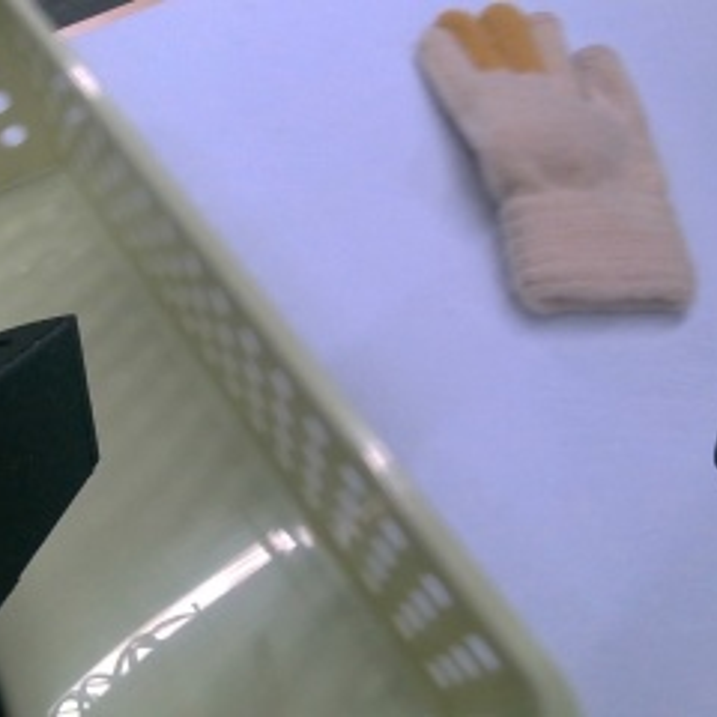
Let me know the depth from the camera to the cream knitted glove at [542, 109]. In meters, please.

0.281

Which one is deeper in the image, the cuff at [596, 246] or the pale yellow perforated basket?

cuff

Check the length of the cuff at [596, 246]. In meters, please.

0.074

